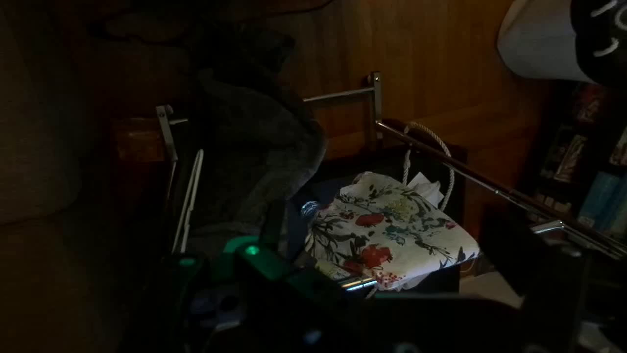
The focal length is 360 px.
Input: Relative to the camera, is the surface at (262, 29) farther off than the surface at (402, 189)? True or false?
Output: true
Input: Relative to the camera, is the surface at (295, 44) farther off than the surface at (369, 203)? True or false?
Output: true
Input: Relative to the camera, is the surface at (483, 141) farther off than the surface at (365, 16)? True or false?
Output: true
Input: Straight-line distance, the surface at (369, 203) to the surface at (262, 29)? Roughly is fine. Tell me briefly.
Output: Roughly 68 cm.
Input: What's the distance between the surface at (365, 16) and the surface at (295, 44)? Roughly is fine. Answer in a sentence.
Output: I get 26 cm.
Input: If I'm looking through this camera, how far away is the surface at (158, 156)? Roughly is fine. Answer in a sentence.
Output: It's 109 cm away.
